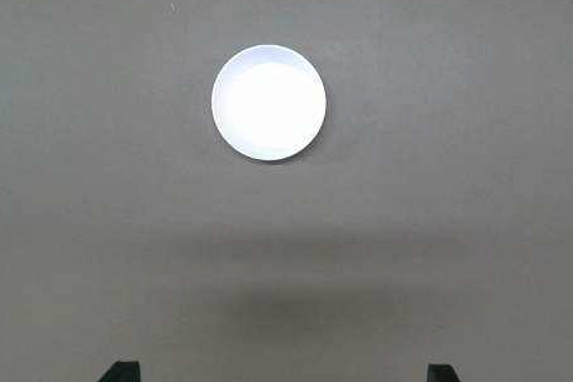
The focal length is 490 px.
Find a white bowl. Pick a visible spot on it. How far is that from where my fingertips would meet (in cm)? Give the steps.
Where the fingertips would meet: at (286, 373), depth ≈ 16.4 cm
White bowl: at (269, 99), depth ≈ 54.7 cm
Forward = object depth - fingertip depth = 54.7 - 16.4 = 38.3 cm
Right of the fingertips ≈ -4.3 cm
Down from the fingertips ≈ -16.4 cm
Total distance = sqrt(forward^2 + right^2 + down^2) = sqrt(38.3^2 + (-4.3)^2 + (-16.4)^2) = 41.9 cm
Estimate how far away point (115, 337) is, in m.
0.581
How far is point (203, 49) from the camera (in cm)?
54.3
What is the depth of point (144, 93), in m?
0.549
